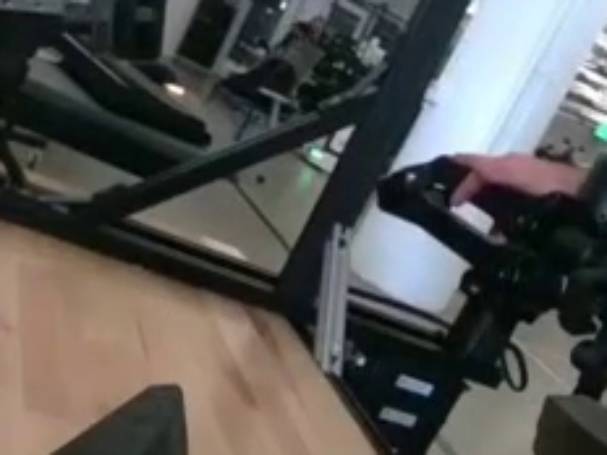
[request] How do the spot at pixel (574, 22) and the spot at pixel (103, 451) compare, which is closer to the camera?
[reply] spot at pixel (103, 451)
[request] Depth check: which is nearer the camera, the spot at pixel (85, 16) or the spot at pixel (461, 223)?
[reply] spot at pixel (85, 16)
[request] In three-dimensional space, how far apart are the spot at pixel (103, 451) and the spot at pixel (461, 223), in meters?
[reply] 1.00
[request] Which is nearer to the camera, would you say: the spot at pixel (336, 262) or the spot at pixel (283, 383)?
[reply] spot at pixel (283, 383)
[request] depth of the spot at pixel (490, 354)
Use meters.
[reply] 1.06
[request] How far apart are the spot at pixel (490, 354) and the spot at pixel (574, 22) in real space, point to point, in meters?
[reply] 3.50
